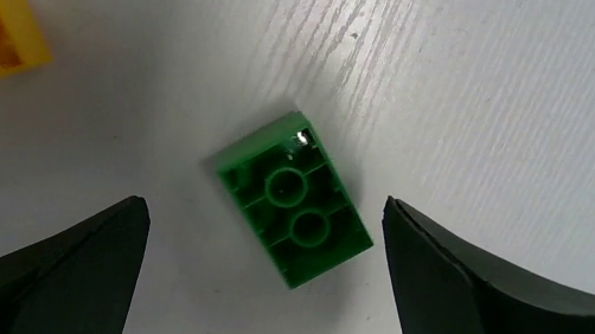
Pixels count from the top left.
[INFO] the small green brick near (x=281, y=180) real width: 3.2cm
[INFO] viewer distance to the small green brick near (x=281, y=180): 14.8cm
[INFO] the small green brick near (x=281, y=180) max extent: 5.1cm
